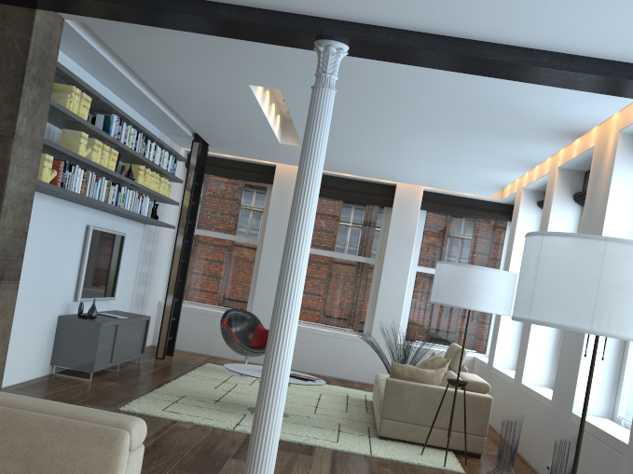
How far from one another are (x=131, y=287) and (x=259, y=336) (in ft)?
5.90

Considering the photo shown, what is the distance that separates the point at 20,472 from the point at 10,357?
4473 millimetres

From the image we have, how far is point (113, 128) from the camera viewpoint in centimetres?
791

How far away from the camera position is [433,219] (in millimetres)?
12638

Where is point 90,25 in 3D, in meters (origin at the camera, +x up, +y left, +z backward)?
(1.59, 1.70, -6.28)

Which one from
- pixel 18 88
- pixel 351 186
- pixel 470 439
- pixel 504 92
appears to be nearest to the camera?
pixel 18 88

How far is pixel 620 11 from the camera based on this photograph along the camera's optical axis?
4.31 m

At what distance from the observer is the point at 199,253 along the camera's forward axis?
502 inches

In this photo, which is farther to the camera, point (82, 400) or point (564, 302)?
point (82, 400)

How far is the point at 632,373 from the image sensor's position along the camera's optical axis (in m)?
6.46

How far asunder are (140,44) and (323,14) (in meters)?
2.06

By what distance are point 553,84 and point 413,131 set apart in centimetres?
287

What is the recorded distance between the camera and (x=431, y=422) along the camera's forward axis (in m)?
7.66

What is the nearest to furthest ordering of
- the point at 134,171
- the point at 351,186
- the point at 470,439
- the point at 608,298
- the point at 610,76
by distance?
the point at 608,298 → the point at 610,76 → the point at 470,439 → the point at 134,171 → the point at 351,186

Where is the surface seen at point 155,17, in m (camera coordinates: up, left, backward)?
(1.42, 1.05, -5.41)

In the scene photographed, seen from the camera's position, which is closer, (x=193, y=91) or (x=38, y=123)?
(x=38, y=123)

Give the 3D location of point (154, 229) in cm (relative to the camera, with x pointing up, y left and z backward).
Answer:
(10, 226, -1146)

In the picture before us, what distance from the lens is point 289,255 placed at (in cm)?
524

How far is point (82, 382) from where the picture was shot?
8.09 m

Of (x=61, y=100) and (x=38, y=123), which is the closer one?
(x=38, y=123)

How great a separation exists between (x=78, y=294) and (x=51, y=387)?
4.38 feet

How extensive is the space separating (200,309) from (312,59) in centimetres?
684

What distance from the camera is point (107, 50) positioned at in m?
7.26
